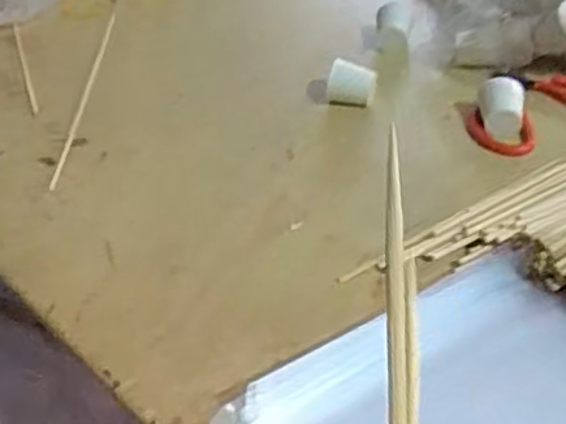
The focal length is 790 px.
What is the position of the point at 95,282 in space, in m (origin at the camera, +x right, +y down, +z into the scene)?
(-0.100, 0.038, 0.420)

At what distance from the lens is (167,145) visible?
544 mm

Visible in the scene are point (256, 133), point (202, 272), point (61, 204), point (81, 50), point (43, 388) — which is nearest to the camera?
point (202, 272)

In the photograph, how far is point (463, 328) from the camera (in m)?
0.379

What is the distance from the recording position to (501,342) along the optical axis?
374 mm

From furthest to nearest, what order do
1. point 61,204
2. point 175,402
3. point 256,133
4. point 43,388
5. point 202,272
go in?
point 43,388 > point 256,133 > point 61,204 > point 202,272 > point 175,402

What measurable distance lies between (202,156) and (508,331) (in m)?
0.241

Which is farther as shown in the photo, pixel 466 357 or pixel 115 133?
pixel 115 133

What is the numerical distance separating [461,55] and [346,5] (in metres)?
0.151

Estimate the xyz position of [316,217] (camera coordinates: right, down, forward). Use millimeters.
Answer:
(19, 3, 454)

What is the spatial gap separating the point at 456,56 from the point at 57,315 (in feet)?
1.109

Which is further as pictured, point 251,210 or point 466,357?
point 251,210

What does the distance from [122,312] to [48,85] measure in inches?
9.97

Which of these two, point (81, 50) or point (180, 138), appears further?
point (81, 50)

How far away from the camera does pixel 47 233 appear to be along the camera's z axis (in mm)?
455

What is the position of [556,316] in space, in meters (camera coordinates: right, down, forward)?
(0.132, 0.050, 0.383)

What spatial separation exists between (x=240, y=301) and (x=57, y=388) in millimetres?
952

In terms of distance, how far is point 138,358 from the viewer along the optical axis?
379 millimetres

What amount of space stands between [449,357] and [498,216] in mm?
99

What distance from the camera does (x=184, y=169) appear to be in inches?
20.30

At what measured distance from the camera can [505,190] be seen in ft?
1.493

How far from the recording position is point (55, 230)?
1.503ft

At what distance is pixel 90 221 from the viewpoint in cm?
46.7
